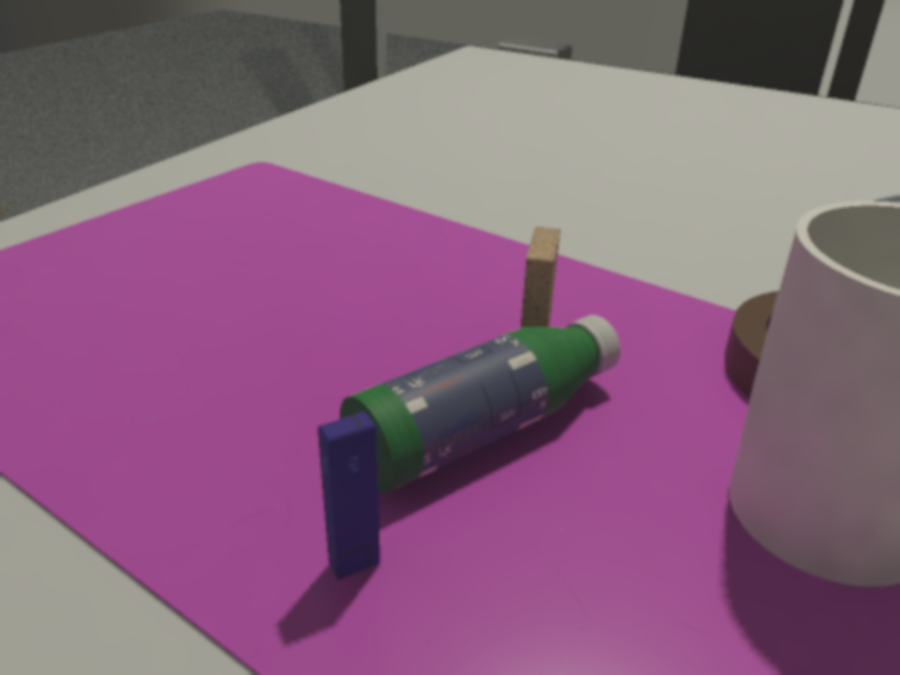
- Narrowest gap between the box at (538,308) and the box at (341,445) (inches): 6.0
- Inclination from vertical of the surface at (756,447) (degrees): 1
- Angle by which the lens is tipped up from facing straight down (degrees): 58
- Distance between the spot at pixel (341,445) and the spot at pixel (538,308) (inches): 6.8
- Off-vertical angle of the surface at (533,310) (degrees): 0
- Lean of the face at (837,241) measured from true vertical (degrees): 0
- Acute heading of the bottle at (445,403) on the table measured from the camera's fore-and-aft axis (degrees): 52
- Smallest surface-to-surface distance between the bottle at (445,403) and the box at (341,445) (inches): 0.8
